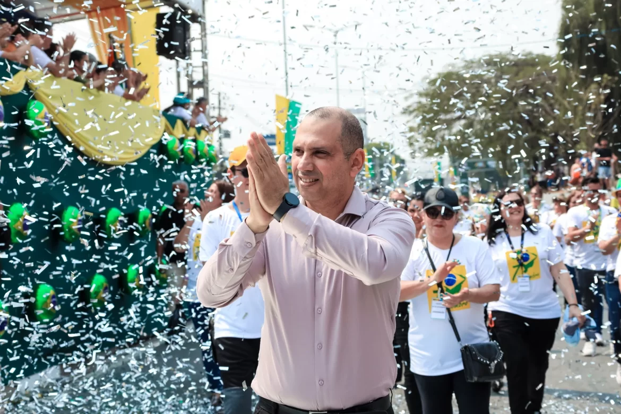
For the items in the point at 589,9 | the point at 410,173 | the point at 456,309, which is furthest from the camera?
the point at 589,9

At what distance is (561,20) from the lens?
2780cm

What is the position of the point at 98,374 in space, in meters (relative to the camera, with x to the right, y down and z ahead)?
(-2.44, 1.93, 7.76)

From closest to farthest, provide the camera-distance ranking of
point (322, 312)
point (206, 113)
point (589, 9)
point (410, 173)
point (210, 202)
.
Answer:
point (322, 312) < point (210, 202) < point (410, 173) < point (206, 113) < point (589, 9)

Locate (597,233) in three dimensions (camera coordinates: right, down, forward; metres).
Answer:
(3.97, 0.36, 9.31)

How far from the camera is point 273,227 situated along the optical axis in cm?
250

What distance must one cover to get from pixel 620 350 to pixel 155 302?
6.35 m

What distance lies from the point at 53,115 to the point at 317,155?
564 centimetres

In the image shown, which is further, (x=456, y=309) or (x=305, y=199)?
(x=456, y=309)

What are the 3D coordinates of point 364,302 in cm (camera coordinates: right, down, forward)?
(19, 33, 234)

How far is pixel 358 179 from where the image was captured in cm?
979

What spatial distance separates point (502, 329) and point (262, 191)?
4.24m

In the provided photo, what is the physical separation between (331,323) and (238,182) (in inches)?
112

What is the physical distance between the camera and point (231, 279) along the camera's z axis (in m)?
2.25

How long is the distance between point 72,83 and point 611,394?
6474 mm

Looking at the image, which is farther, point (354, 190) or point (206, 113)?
point (206, 113)

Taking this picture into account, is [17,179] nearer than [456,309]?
No

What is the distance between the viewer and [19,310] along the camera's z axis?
6.54 metres

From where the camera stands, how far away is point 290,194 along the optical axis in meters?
2.06

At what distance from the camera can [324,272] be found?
237 centimetres

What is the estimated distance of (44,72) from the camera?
705cm

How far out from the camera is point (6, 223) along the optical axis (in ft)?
20.2

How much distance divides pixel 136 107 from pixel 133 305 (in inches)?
107
